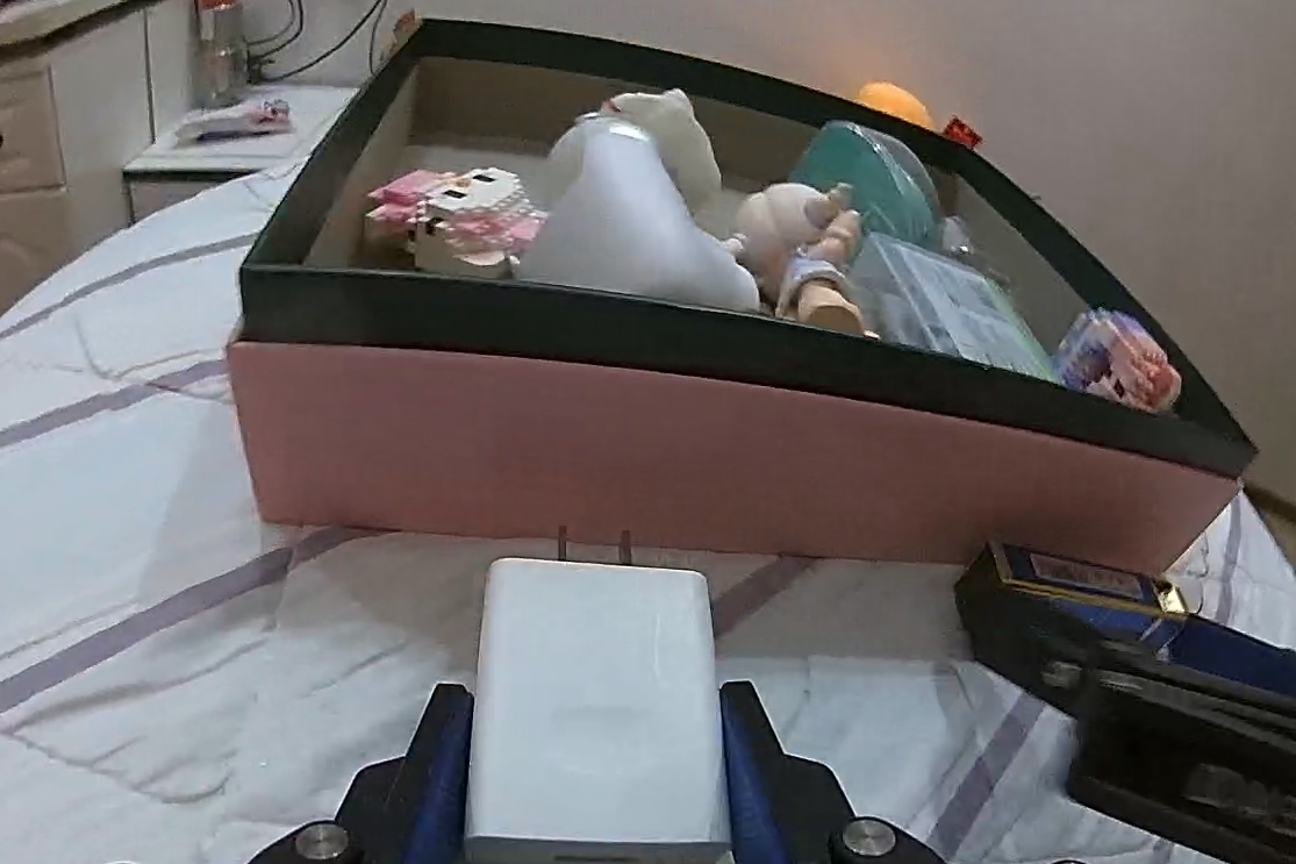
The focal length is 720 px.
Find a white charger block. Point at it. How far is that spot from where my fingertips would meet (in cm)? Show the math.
Where the fingertips would meet: at (584, 705), depth: about 13.1 cm
White charger block: at (600, 763), depth: about 10.1 cm
Ahead = object depth - fingertip depth = 10.1 - 13.1 = -3.0 cm
Right of the fingertips: about 0.2 cm
Down from the fingertips: about 0.1 cm
Total distance = sqrt(ahead^2 + right^2 + down^2) = sqrt((-3.0)^2 + 0.2^2 + 0.1^2) = 3.0 cm
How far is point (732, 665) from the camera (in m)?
0.141
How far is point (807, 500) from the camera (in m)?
0.149
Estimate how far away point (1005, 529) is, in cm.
16.2
